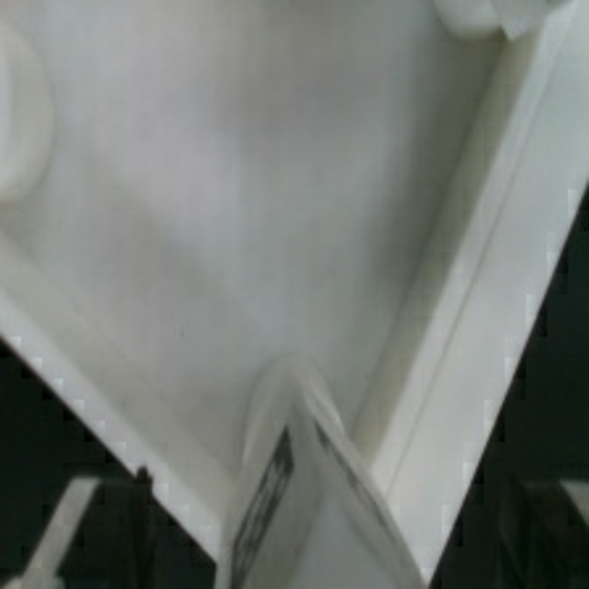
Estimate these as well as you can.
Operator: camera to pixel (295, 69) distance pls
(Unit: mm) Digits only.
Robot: 145
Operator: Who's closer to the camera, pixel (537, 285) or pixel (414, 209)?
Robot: pixel (537, 285)
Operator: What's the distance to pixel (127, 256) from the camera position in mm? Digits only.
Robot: 143
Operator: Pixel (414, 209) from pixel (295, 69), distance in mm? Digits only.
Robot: 51
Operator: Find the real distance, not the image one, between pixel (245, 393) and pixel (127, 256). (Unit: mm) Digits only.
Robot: 49
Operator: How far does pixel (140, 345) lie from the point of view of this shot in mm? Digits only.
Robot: 146
